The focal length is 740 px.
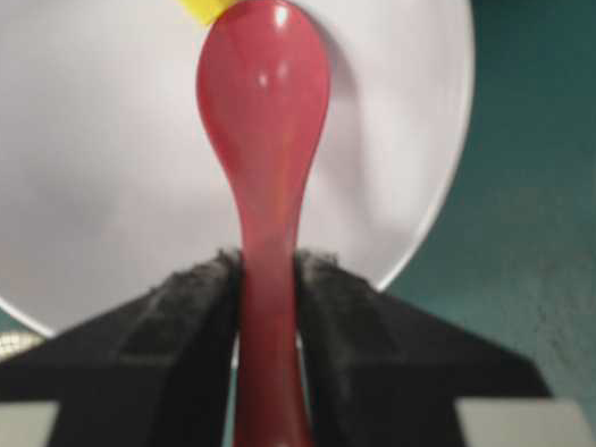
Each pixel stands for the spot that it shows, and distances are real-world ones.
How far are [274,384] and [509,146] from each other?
0.395 feet

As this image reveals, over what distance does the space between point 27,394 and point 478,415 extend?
48 millimetres

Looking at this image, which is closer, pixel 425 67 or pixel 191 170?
pixel 425 67

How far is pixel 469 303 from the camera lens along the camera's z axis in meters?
0.250

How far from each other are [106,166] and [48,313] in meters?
0.055

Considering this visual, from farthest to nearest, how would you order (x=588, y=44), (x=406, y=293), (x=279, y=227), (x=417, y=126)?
(x=406, y=293)
(x=588, y=44)
(x=417, y=126)
(x=279, y=227)

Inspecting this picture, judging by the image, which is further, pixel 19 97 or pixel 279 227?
pixel 19 97

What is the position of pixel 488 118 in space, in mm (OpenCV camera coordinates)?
(59, -32, 230)

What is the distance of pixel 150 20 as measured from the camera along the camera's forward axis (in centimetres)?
23.0

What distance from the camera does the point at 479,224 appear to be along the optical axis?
0.241 m

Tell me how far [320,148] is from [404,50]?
0.160ft

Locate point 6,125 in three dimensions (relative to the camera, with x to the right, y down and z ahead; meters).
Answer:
(-0.088, -0.030, 0.222)

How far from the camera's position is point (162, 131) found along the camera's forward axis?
241mm

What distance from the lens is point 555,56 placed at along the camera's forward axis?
0.724 feet

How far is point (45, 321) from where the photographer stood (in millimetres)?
206

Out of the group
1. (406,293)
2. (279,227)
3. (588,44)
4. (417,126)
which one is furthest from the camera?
(406,293)

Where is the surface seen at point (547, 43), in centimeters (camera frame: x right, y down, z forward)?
(7.4, -5.3, 22.0)

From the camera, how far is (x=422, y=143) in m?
0.186

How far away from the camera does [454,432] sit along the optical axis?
2.94 inches

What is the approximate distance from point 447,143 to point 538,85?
0.066 meters

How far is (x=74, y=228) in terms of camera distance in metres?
0.228

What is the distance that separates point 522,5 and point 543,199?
6.0cm

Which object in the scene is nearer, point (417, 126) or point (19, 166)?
point (417, 126)
